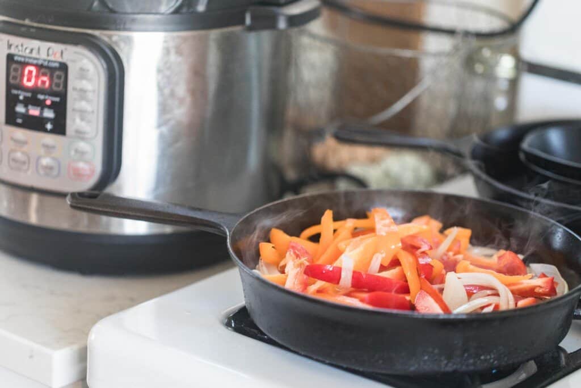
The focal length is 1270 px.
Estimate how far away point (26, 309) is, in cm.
101.9
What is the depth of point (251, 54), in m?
1.092
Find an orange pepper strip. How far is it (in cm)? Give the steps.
Position in the image: (499, 276)
Edge pixels: (456, 265), (530, 278)
Size in pixels = √((530 - 456)² + (278 - 265)²) = 75 px
Actual size ≈ 5.4 cm
Distance = focal length × actual size / size in pixels = 1270 × 5.4 / 75 = 91.4 cm
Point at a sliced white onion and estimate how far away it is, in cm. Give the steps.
Position in the image: (489, 283)
Edge pixels: (458, 273), (513, 300)
Size in pixels = √((513 - 458)² + (300 - 273)²) = 61 px
Actual size ≈ 4.3 cm
Distance = focal length × actual size / size in pixels = 1270 × 4.3 / 61 = 89.5 cm
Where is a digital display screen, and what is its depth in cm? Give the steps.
Position in the image: (36, 94)
Edge pixels: (24, 56), (48, 132)
Size in pixels = √((48 - 24)² + (132 - 56)²) = 80 px
Actual size ≈ 6.5 cm
Distance = focal length × actual size / size in pixels = 1270 × 6.5 / 80 = 103.2 cm
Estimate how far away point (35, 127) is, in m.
1.045
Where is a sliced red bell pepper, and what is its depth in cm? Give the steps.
Position in the image: (357, 279)
Edge pixels: (304, 270), (409, 290)
Size in pixels = √((409 - 304)² + (290 - 270)²) = 107 px
Actual size ≈ 7.4 cm
Distance = focal length × actual size / size in pixels = 1270 × 7.4 / 107 = 87.8 cm
